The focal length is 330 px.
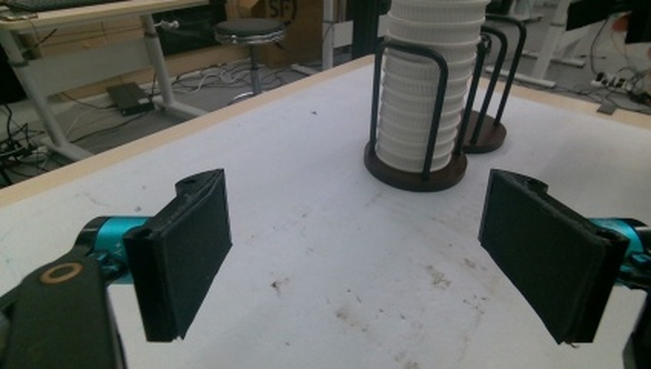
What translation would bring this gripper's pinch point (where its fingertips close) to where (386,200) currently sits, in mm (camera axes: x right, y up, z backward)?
(47, -10, -198)

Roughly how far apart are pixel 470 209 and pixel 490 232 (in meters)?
0.219

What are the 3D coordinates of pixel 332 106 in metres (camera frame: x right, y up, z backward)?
(0.012, 0.110, -0.484)

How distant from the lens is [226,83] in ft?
7.568

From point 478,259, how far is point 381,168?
0.124m

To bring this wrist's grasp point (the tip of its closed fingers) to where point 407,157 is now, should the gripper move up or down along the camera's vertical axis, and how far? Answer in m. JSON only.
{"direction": "up", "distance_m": 0.031}

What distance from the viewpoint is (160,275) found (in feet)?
0.216

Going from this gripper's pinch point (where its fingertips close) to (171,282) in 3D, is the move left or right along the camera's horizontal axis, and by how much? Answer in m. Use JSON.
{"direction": "left", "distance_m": 0.042}

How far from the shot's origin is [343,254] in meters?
0.257

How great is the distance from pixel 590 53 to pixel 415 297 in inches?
140.60

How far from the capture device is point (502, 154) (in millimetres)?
381

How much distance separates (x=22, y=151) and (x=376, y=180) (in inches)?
74.91

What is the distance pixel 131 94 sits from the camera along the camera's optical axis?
6.601 ft

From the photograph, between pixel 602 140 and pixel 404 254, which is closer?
pixel 404 254

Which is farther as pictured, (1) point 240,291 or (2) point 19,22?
(2) point 19,22

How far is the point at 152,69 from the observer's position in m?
2.218

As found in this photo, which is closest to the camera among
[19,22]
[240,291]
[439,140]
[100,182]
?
[240,291]

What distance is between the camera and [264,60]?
2.589 metres

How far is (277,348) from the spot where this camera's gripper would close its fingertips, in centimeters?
13.0

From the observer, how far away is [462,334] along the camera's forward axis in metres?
0.205

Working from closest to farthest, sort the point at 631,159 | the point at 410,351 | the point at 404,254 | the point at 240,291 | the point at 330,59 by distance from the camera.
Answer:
1. the point at 410,351
2. the point at 240,291
3. the point at 404,254
4. the point at 631,159
5. the point at 330,59

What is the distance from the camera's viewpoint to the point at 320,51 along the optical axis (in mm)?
2682

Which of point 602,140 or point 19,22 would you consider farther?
point 19,22

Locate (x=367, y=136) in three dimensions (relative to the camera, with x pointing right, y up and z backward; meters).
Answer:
(0.054, 0.058, -0.413)

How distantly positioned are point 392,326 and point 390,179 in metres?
0.151

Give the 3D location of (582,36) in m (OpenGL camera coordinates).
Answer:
(2.056, 1.167, -2.626)

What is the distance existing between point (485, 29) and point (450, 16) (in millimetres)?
91
